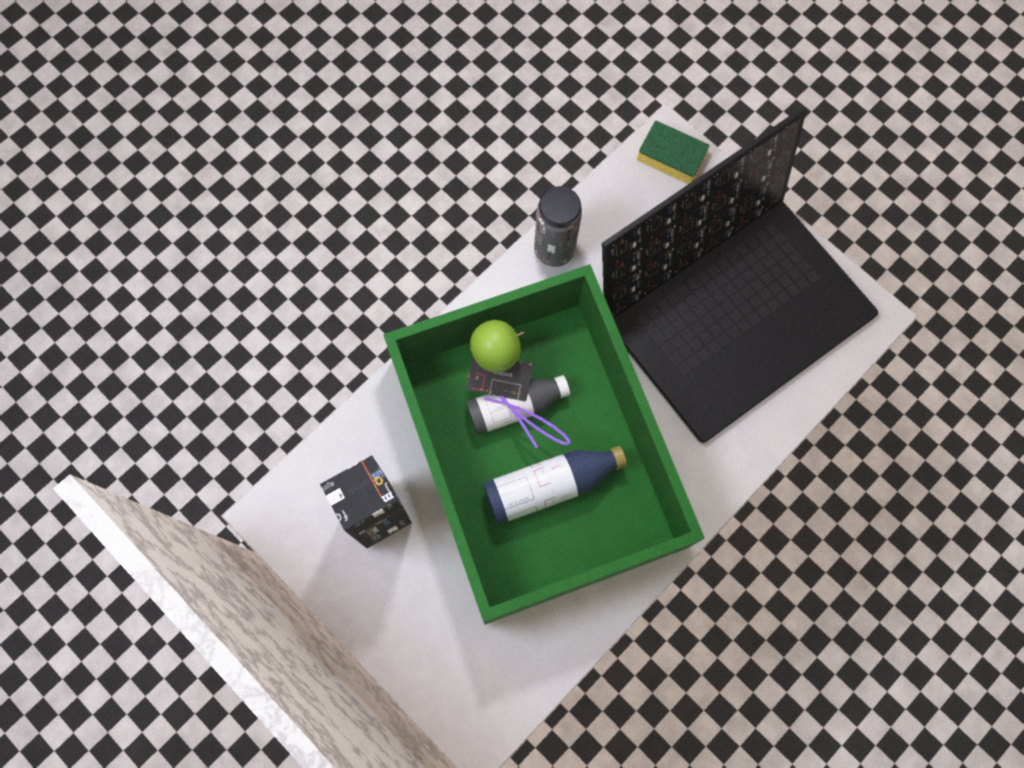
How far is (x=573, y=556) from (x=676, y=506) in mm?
169

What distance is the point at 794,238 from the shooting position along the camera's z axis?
146.2 cm

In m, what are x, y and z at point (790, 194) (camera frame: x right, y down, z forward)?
(0.648, -0.441, 2.250)

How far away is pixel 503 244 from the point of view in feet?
7.246

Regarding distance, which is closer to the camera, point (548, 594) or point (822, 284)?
point (548, 594)

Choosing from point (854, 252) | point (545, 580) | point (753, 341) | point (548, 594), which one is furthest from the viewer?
point (854, 252)

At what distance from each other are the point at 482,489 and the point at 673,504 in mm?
269

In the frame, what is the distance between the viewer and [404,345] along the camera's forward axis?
4.366ft

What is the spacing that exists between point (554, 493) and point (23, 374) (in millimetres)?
1395

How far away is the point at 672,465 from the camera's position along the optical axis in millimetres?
1255

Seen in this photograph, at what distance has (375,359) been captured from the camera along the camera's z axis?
2131 mm

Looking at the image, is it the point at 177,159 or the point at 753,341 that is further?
the point at 177,159

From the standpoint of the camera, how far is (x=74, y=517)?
203.1 centimetres

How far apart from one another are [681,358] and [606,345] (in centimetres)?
13.2

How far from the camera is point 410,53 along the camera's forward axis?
2.342m

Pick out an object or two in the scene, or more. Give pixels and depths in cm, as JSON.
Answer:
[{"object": "card", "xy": [501, 381], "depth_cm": 134.6}, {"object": "laptop", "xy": [729, 287], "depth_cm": 143.8}]

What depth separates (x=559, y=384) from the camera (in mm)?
1363

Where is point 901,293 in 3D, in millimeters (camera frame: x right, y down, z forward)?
(880, -205, 2185)
